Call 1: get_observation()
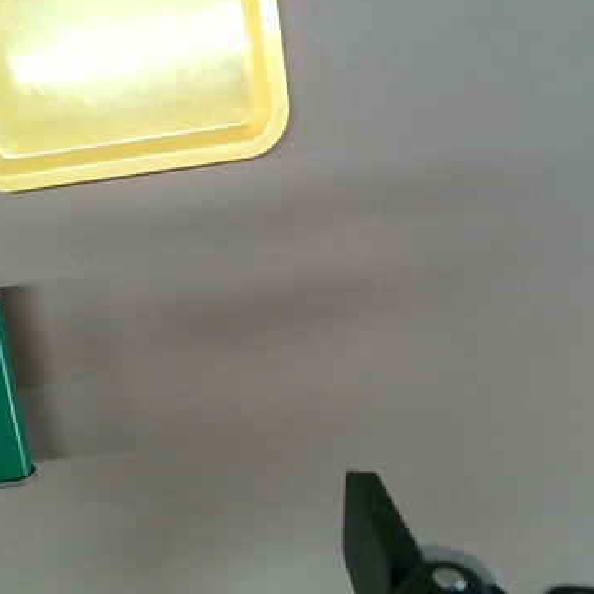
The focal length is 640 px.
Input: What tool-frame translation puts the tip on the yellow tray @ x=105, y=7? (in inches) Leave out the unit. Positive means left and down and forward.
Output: [2.6, -8.5, 14.3]
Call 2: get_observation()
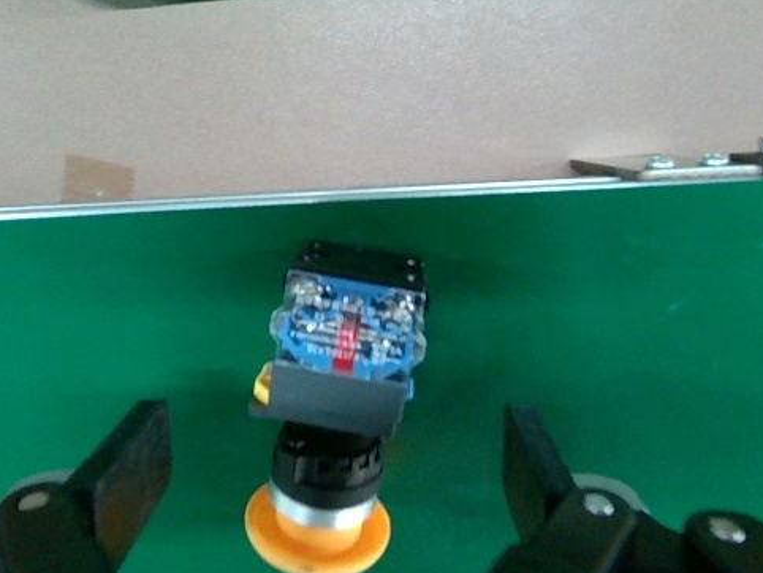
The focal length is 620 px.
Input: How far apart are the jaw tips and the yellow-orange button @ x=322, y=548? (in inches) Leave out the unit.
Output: 1.2
